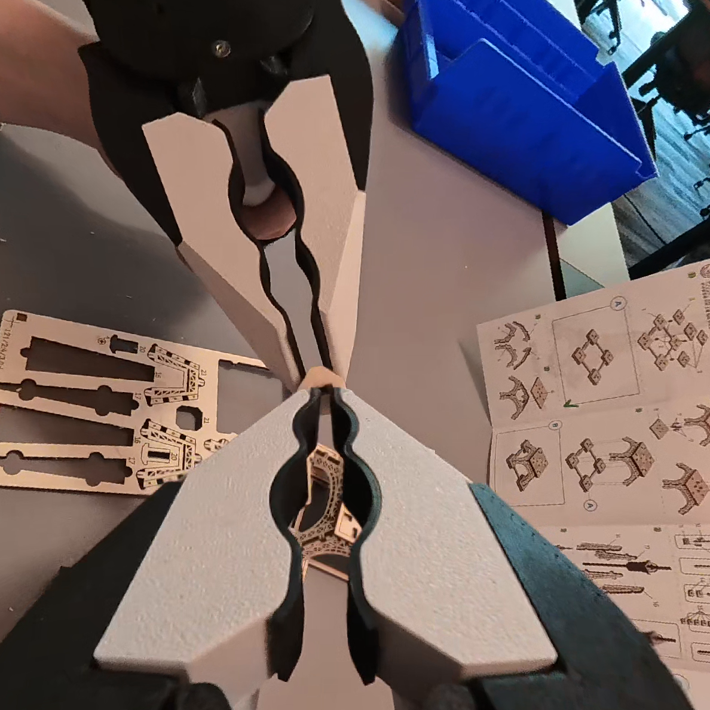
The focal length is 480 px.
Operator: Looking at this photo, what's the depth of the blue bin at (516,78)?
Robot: I'd say 50.9 centimetres.
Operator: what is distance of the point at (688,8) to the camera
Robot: It's 295.3 centimetres away.
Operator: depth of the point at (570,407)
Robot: About 37.6 centimetres.
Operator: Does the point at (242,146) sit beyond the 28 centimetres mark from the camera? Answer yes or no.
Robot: no
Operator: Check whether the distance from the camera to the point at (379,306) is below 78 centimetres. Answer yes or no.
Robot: yes
